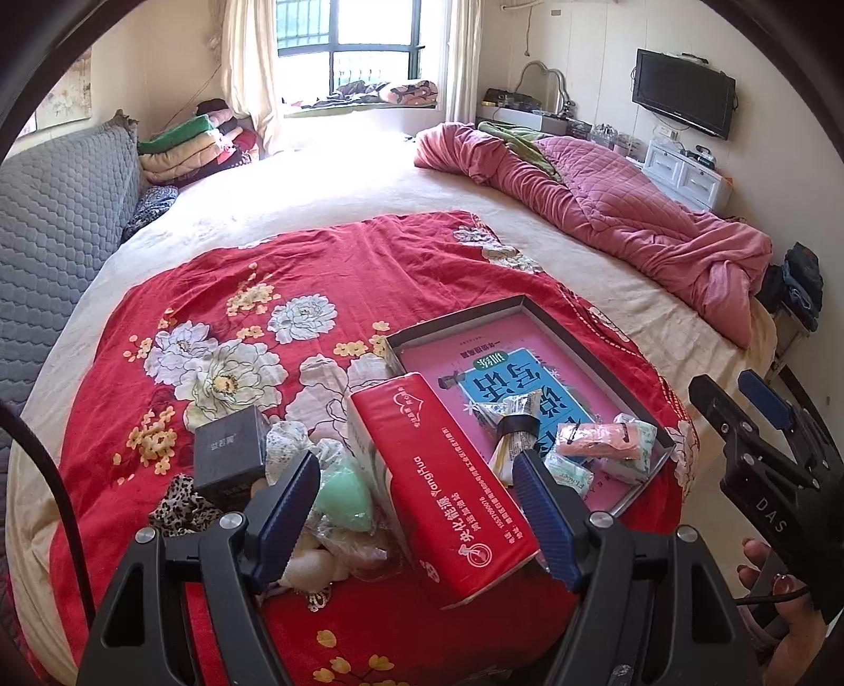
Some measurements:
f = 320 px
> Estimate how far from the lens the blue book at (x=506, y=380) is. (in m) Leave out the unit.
0.379
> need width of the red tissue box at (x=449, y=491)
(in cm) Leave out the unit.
8.0
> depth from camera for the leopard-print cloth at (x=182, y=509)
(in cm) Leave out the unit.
23.3
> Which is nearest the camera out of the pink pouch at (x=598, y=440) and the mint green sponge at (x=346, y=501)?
mint green sponge
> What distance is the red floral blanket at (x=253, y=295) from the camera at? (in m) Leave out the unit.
0.486
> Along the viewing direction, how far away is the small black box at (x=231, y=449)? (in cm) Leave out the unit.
24.3
